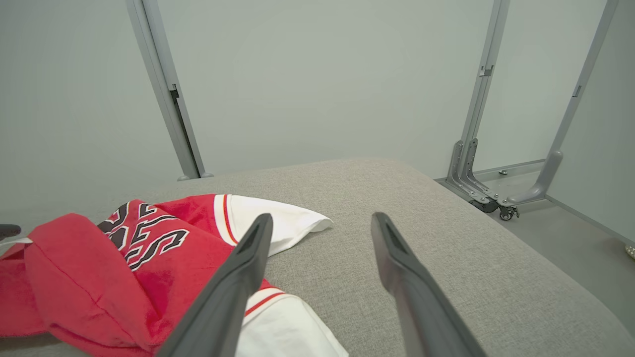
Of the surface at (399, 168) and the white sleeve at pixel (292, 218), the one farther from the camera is the surface at (399, 168).
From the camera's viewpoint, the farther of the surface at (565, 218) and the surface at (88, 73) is the surface at (565, 218).
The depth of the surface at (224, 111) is 73.0 centimeters.
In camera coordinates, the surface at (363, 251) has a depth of 26.9 centimeters.
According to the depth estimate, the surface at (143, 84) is 64.2 centimeters from the camera.
